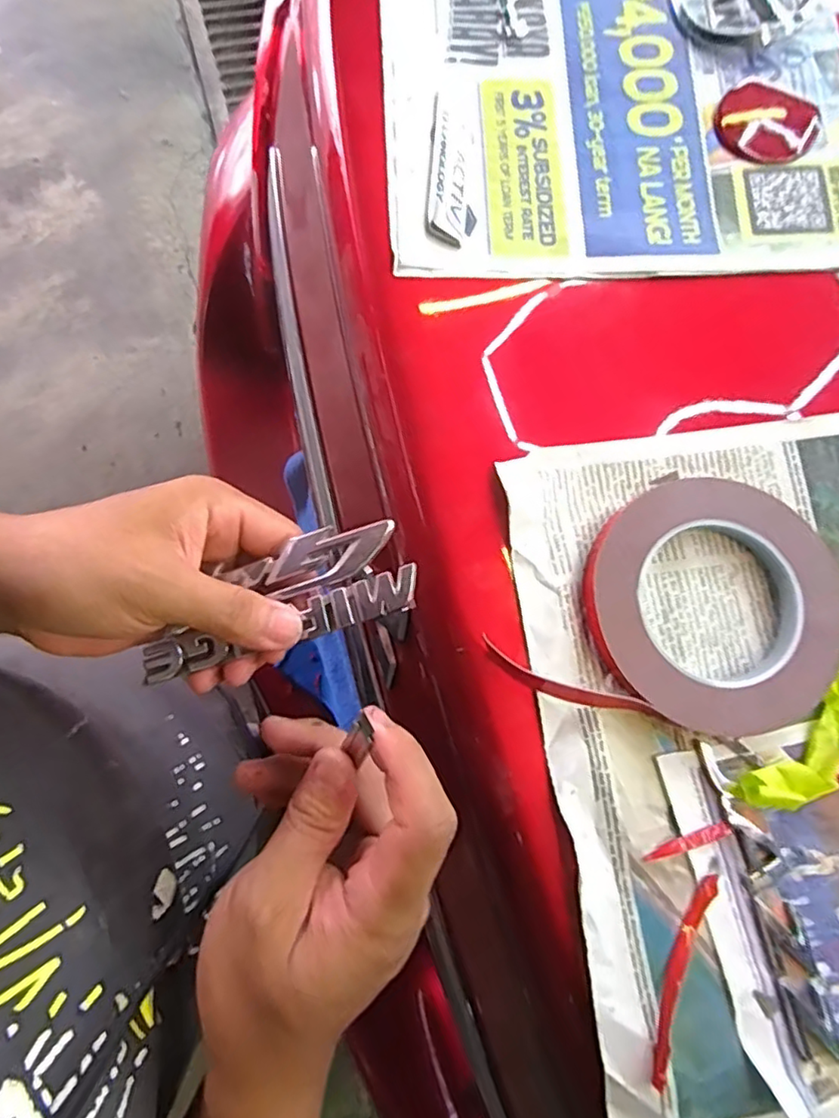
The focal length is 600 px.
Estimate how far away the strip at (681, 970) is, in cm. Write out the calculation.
Edge pixels: (709, 873), (653, 1086)
Actual size: about 9.7 cm
Size in the image = sqrt((709 - 653)^2 + (1086 - 873)^2) = 220 px
Distance from the camera = focal length * actual size / size in the image = 600 * 9.7 / 220 = 26.5 cm
